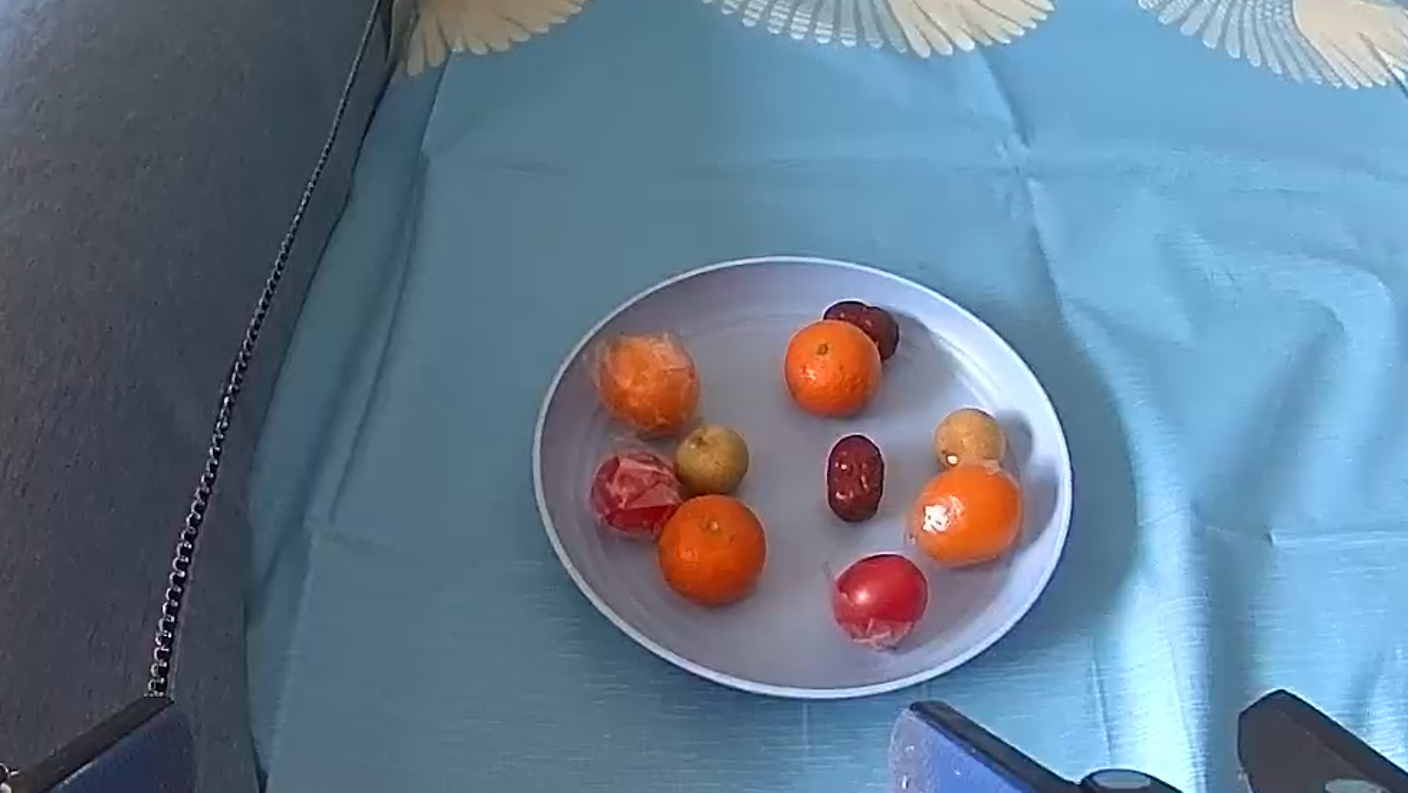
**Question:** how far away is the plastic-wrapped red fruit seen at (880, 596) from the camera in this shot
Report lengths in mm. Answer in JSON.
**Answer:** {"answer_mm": 336}

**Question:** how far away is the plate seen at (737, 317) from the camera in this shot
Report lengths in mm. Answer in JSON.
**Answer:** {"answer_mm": 436}

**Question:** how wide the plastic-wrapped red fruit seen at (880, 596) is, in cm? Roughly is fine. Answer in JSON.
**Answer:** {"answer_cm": 3}

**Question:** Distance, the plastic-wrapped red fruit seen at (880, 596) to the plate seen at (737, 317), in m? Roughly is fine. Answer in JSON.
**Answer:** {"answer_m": 0.15}

